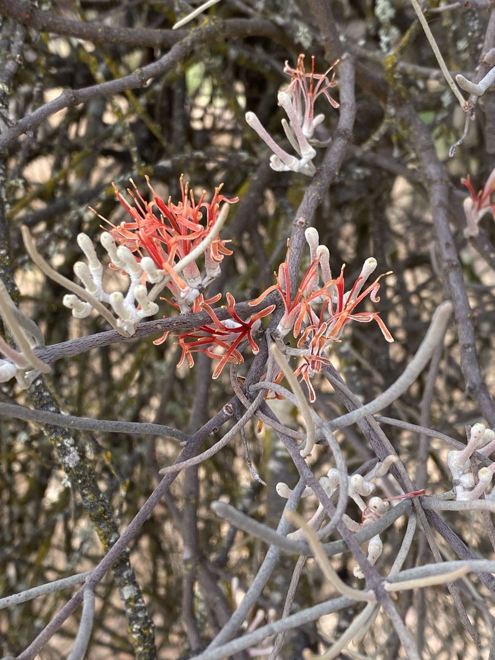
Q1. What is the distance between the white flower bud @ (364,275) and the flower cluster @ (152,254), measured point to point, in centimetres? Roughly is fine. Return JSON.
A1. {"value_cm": 7}

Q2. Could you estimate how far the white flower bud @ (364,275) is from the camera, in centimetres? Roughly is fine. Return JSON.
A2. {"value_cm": 28}

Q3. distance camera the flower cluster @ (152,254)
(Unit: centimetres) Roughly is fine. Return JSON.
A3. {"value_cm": 26}

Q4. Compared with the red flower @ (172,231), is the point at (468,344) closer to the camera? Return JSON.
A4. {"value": false}

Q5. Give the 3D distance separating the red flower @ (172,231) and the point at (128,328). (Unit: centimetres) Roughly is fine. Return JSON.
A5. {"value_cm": 4}

